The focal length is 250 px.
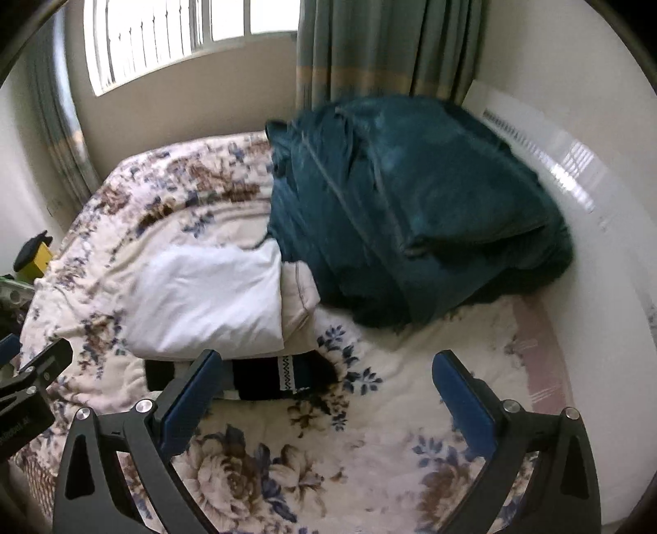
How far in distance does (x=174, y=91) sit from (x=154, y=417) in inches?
57.21

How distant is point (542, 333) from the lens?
0.532 m

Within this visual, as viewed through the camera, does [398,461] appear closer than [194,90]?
Yes

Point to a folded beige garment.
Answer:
[299, 296]

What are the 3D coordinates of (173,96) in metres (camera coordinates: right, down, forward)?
(-0.804, -0.937, 0.844)

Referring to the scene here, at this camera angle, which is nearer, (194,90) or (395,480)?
(395,480)

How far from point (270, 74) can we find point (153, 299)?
1.171 meters

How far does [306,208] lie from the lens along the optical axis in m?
0.504

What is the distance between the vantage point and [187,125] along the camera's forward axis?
100.0cm

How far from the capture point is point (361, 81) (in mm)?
861

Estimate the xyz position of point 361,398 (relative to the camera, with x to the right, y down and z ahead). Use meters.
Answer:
(0.074, 0.279, 0.538)

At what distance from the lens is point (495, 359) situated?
53.9cm

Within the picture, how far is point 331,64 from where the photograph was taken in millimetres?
782

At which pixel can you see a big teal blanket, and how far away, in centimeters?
(403, 205), 41.9 centimeters

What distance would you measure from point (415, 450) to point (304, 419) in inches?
10.63

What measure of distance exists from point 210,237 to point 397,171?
437 millimetres

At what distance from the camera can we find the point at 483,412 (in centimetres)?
7.6

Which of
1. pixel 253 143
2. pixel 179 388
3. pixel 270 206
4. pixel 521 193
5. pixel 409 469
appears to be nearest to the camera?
pixel 179 388

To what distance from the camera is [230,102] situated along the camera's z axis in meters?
0.959
